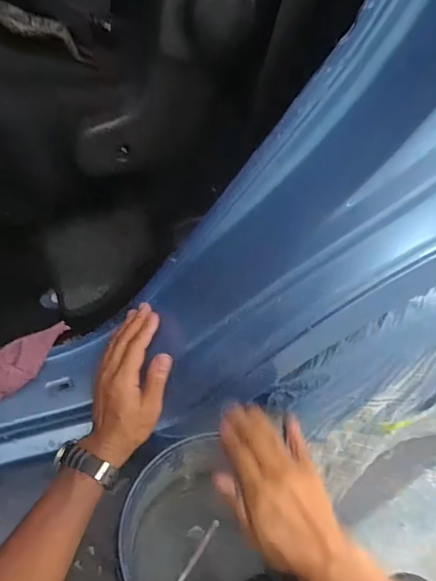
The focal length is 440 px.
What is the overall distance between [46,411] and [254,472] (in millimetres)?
292

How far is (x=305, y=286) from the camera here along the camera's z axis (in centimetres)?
42.9

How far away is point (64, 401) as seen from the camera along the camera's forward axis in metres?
0.543

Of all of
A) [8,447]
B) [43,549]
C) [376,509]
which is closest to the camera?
[43,549]

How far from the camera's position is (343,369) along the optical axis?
59.2cm

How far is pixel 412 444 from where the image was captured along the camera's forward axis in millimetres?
1008

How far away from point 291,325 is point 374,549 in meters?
0.725

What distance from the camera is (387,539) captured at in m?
0.884

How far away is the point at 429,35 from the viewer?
391mm

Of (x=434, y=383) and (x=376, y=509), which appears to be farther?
(x=376, y=509)

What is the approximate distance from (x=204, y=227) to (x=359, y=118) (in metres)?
0.166

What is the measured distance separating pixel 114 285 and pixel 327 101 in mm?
350

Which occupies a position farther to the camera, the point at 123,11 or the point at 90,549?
the point at 123,11

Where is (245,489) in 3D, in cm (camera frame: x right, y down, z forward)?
(2.6, 18.9, 38.9)

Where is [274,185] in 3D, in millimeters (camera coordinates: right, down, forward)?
(50, -92, 457)

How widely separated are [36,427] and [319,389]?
0.386 m

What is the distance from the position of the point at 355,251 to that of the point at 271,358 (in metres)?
0.127

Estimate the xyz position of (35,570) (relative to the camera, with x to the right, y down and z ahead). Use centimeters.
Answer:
(-17.0, 26.0, 35.2)

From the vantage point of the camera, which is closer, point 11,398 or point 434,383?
point 11,398

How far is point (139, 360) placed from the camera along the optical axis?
476 mm

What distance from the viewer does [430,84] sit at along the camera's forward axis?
0.406 metres

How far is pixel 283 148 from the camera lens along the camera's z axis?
443 mm

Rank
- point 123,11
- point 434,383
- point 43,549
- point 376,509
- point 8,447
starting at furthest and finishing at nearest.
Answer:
point 376,509, point 434,383, point 123,11, point 8,447, point 43,549
